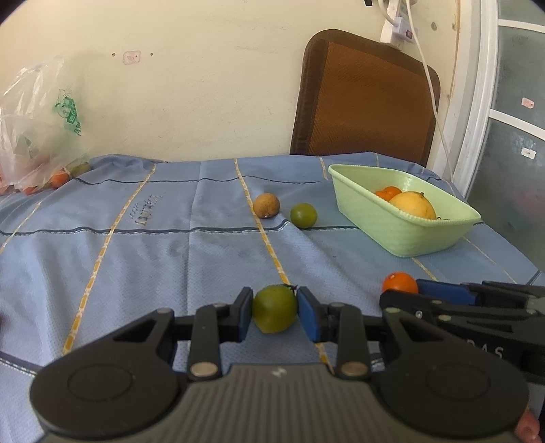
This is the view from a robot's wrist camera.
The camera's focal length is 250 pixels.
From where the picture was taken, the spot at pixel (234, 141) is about 46.1 cm away.
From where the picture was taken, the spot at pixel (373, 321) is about 9.1 cm away.
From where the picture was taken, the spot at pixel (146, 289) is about 16.4 cm away.
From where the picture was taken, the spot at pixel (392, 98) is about 45.9 cm away.
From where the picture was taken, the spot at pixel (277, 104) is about 44.0 cm away.
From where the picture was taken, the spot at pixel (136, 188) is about 32.4 cm away.
